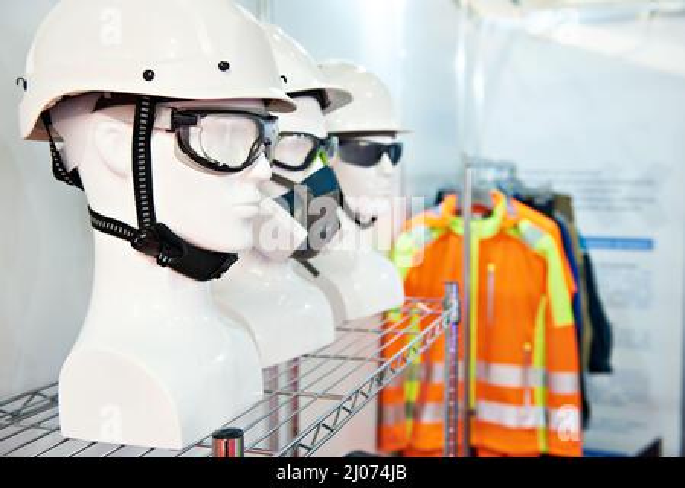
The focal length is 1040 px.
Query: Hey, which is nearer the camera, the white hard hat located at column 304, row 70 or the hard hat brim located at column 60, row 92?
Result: The hard hat brim.
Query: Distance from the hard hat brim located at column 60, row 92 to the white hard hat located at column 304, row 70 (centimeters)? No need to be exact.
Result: Roughly 34 cm.
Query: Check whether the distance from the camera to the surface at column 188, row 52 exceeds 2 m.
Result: No.
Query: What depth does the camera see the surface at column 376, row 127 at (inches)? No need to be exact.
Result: Roughly 61 in.
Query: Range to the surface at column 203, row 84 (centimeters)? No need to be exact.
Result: Roughly 108 cm.
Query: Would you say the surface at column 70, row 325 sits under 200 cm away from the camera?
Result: Yes.
